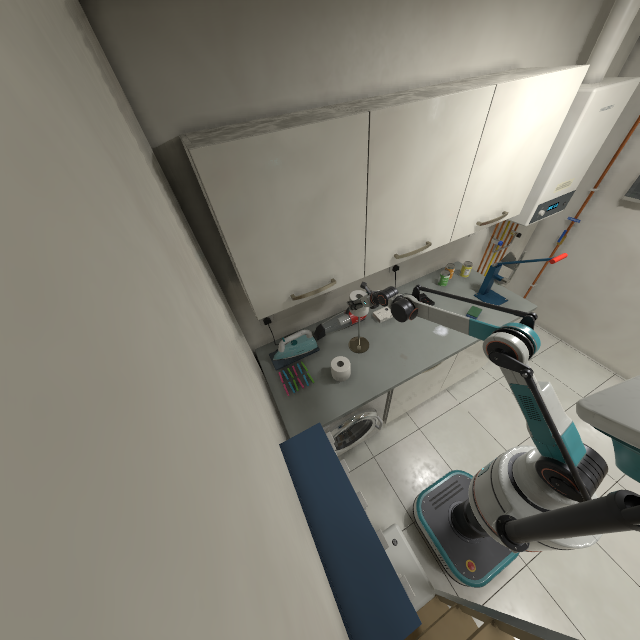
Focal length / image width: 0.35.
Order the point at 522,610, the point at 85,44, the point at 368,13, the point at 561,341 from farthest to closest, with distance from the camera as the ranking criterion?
the point at 561,341
the point at 522,610
the point at 368,13
the point at 85,44

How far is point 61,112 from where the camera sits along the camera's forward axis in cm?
21.2

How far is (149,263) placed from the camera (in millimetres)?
274

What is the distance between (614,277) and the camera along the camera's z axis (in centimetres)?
197.4

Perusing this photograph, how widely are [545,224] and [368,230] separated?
2237 millimetres

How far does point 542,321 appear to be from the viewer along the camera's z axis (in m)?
2.592

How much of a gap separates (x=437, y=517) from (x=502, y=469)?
890 millimetres

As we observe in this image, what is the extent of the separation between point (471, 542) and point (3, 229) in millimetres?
2086

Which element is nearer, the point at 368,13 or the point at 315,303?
the point at 368,13

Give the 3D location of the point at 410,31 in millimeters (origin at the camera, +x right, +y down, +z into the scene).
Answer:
(348, -1109, 956)

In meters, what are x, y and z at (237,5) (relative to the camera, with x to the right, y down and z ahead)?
(-0.242, -0.922, 0.729)

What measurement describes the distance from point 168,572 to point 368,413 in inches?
61.89

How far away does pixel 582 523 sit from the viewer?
0.514 metres

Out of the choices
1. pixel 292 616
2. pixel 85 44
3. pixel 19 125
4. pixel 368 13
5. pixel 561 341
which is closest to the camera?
pixel 19 125

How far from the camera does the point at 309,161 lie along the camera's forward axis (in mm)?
780

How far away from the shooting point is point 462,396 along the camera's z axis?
2199 mm

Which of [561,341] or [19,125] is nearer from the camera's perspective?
[19,125]

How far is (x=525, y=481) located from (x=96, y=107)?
136.3 cm

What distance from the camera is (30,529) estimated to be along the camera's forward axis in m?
0.068

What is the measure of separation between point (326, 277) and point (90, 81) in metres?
0.843

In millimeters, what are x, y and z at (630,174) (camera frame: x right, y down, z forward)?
(2126, -996, 1703)

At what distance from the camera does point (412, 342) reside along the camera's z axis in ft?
5.068

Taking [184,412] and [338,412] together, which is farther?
[338,412]
